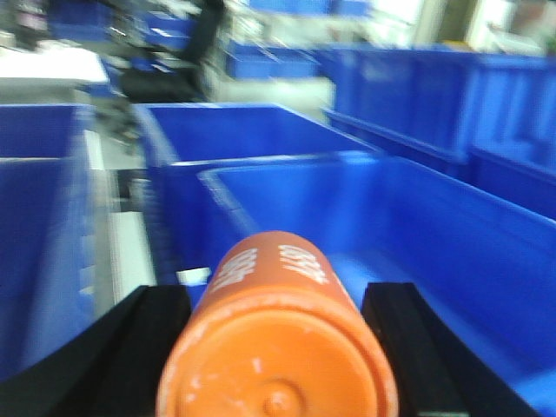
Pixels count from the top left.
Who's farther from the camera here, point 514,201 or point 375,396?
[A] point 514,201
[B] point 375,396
[A] point 514,201
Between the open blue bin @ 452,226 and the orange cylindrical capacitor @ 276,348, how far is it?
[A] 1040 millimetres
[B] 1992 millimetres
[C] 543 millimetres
[C] 543 millimetres
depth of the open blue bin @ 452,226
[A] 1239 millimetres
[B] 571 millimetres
[B] 571 millimetres
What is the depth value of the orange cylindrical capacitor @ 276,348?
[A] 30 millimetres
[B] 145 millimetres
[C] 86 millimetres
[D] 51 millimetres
[C] 86 millimetres
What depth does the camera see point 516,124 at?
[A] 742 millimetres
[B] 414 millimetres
[A] 742 millimetres
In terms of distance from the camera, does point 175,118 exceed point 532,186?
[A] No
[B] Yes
[B] Yes
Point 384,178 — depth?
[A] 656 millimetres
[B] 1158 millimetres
[A] 656 millimetres
